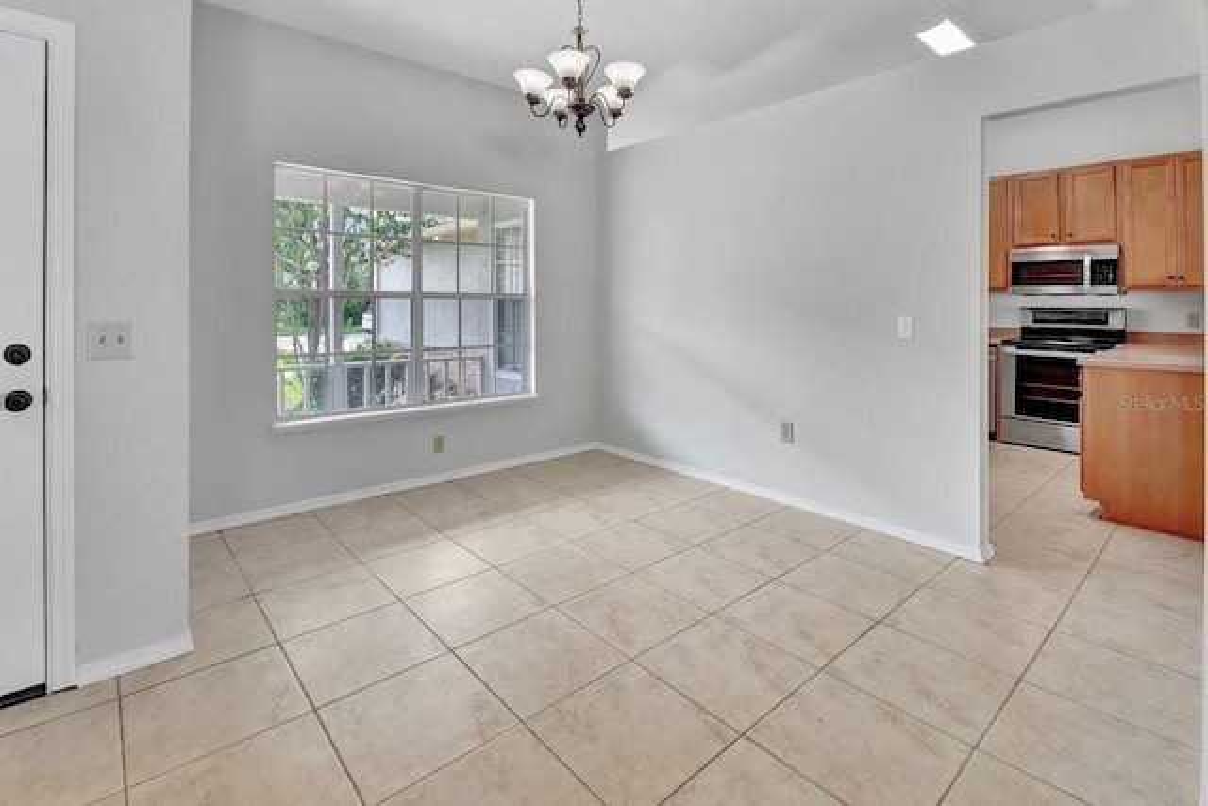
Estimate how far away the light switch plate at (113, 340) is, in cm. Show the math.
Opposite edges: (87, 341), (134, 341)
Actual size ≈ 15.7 cm
Size in pixels = 134 - 87 = 47 px
Focal length ≈ 590 px
Depth = focal length * actual size / size in pixels = 590 * 15.7 / 47 = 197.1 cm
